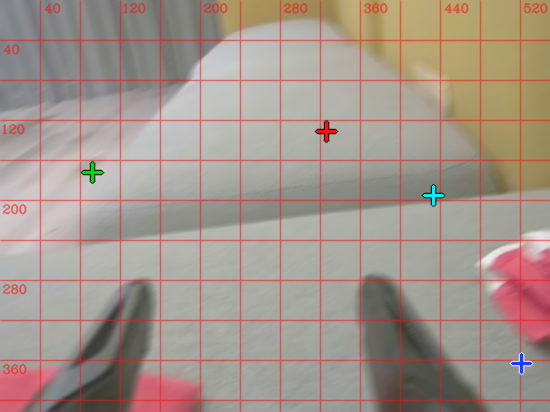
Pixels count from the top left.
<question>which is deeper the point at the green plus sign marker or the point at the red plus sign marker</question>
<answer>the point at the green plus sign marker</answer>
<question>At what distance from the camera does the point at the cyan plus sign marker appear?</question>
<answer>25.0 inches</answer>
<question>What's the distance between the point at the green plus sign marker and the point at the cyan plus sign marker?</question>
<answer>64.6 inches</answer>
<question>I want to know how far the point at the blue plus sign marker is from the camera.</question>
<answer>9.7 inches</answer>
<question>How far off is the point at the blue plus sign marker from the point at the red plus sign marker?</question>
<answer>20.8 inches</answer>
